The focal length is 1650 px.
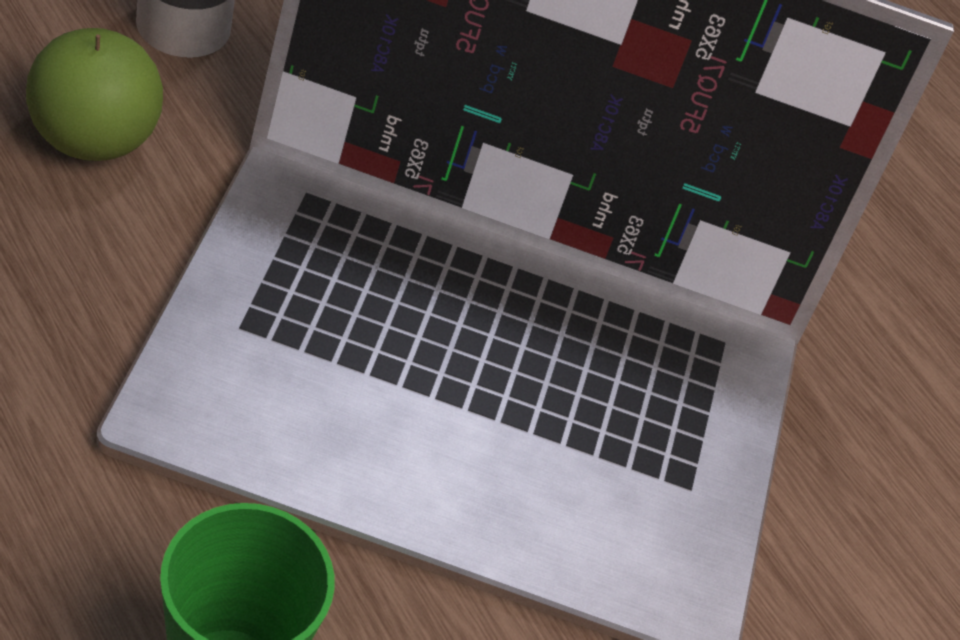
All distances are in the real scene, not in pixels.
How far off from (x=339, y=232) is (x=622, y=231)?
0.17 meters

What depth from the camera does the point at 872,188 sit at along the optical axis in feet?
3.04

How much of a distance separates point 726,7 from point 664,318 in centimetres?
19.2

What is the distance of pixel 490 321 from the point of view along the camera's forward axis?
945 mm

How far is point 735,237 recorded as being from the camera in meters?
0.96

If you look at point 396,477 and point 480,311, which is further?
point 480,311

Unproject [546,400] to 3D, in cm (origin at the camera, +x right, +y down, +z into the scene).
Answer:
(3.7, 4.5, 91.9)

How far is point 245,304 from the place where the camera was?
916mm

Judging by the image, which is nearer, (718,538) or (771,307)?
(718,538)

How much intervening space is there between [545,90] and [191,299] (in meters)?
0.23

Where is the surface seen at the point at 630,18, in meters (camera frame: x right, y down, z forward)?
(0.082, -0.164, 0.899)

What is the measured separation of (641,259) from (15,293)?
0.36 meters

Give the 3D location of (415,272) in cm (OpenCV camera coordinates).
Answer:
(-3.7, -2.7, 95.6)

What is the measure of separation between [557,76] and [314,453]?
25.1cm

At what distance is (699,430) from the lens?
0.93 m

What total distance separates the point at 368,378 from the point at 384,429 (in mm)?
34

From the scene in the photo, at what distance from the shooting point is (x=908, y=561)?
3.018 feet

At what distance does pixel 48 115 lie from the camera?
928 mm

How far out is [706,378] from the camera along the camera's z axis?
95.4 centimetres

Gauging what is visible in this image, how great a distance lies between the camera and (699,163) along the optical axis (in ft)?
3.08

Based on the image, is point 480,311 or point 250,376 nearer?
point 250,376
